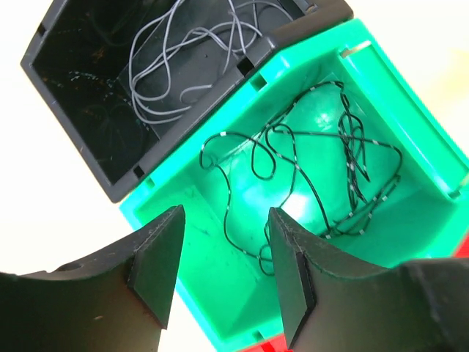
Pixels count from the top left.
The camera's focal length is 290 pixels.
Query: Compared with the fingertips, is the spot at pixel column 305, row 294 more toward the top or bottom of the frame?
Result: The spot at pixel column 305, row 294 is closer to the bottom edge than the fingertips.
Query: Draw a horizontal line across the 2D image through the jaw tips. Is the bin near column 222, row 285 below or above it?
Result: The bin near column 222, row 285 appears below the jaw tips in the 2D image.
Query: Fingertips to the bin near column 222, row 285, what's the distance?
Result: 8.3 cm away.
